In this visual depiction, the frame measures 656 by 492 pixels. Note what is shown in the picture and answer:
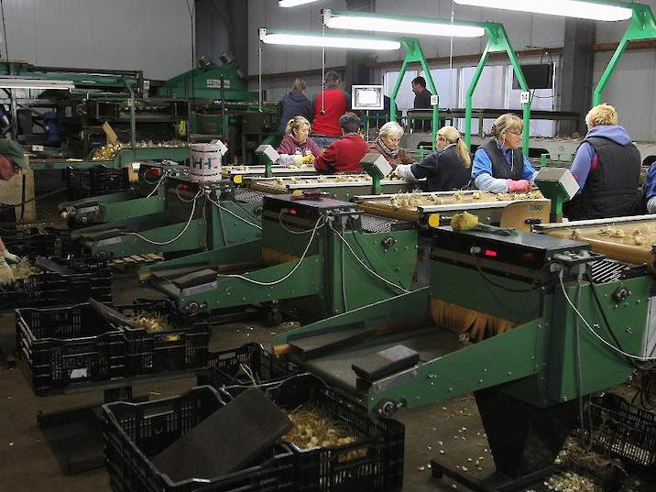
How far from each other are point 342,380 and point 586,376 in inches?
36.2

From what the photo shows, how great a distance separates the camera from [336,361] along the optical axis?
104 inches

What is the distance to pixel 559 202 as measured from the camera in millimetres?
3175

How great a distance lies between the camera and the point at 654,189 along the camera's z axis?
406 cm

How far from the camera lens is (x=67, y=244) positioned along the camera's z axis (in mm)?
5761

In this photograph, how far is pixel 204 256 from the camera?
4551mm

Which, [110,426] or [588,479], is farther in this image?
[588,479]

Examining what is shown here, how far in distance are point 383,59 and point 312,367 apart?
1154cm

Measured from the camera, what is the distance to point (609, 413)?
2992mm

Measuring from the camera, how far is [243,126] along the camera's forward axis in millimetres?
10690

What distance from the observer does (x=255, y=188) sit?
533 centimetres

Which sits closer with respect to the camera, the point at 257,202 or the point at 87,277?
the point at 87,277

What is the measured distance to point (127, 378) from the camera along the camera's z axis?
3.10 m

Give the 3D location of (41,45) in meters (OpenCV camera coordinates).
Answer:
(-5.06, -3.55, 12.35)

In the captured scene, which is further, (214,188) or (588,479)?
(214,188)

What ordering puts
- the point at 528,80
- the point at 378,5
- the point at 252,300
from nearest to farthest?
the point at 252,300, the point at 528,80, the point at 378,5

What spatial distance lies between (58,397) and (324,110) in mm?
6294

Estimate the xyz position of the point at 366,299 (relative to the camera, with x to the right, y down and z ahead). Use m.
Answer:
(0.23, 0.32, 4.16)

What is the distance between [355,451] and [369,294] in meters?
1.85

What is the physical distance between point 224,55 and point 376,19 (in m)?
5.05

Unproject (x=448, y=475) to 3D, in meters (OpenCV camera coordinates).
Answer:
(0.49, 0.94, 2.85)

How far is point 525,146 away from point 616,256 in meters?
4.11

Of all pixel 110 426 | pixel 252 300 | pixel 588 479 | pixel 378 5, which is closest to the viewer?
pixel 110 426
